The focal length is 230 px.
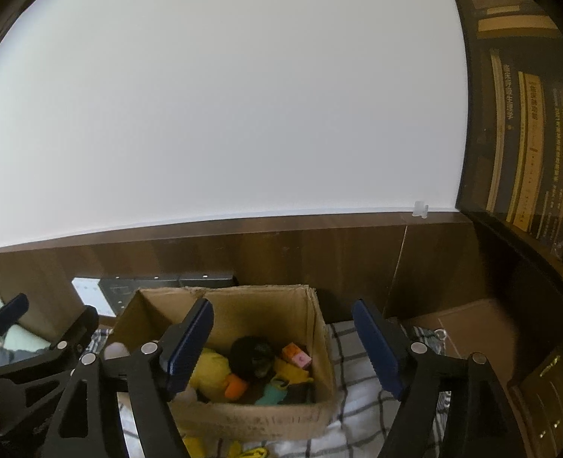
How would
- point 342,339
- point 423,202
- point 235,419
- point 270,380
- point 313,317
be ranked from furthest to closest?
point 342,339
point 423,202
point 270,380
point 313,317
point 235,419

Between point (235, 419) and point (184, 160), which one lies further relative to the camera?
point (184, 160)

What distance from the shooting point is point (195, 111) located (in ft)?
0.847

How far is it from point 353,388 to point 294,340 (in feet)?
0.377

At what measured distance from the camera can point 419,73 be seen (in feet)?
0.773

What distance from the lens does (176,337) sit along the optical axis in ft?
0.252

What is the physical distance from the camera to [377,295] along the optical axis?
1.145ft

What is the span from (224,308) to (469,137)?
18.23 inches

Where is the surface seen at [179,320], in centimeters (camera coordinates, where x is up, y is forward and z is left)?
(-12.7, 28.4, 14.4)

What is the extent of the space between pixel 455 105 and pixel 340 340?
1.416ft

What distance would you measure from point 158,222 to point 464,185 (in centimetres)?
51.0

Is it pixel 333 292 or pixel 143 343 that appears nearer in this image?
pixel 143 343

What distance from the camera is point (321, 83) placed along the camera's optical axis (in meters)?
0.250

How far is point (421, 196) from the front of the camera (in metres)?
0.321

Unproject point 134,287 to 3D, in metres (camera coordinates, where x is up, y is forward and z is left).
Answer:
(-0.094, 0.318, 0.244)

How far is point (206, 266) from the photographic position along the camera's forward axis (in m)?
0.309

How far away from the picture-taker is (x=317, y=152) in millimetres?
291

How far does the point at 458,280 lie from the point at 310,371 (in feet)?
1.092

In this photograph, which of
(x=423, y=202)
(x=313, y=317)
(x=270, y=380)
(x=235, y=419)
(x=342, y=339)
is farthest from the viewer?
(x=342, y=339)

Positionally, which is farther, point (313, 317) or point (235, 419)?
point (313, 317)

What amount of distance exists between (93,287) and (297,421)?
0.401 m

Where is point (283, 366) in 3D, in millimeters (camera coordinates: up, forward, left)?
(-188, 278, -3)

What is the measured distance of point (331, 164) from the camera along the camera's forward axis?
0.298 meters
